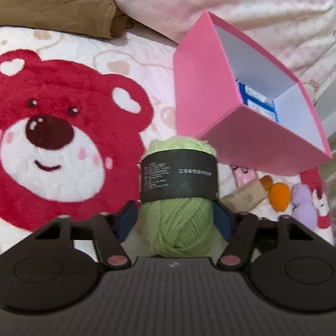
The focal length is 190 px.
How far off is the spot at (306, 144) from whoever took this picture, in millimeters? 212 millimeters
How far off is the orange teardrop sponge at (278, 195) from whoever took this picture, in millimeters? 274 millimeters
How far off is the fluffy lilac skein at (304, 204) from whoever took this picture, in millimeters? 307 millimeters
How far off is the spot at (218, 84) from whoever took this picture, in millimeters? 179 millimeters
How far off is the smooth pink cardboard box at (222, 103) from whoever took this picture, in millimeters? 170 millimeters
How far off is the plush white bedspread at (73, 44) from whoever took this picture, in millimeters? 212 millimeters
